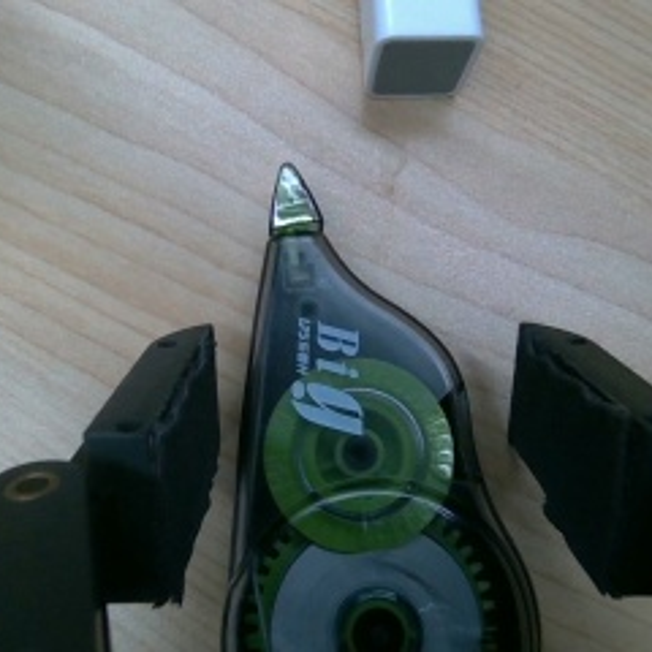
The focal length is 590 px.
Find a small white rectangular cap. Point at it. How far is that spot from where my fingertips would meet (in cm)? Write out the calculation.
Where the fingertips would meet: pixel (363, 360), depth ≈ 11.2 cm
Small white rectangular cap: pixel (419, 33), depth ≈ 10.4 cm
Forward = object depth - fingertip depth = 10.4 - 11.2 = -0.8 cm
Right of the fingertips ≈ 0.9 cm
Down from the fingertips ≈ -5.8 cm
Straight-line distance = sqrt(forward^2 + right^2 + down^2) = sqrt((-0.8)^2 + 0.9^2 + (-5.8)^2) = 5.9 cm
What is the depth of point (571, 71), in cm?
12.6
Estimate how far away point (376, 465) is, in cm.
8.0
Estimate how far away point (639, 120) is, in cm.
12.4
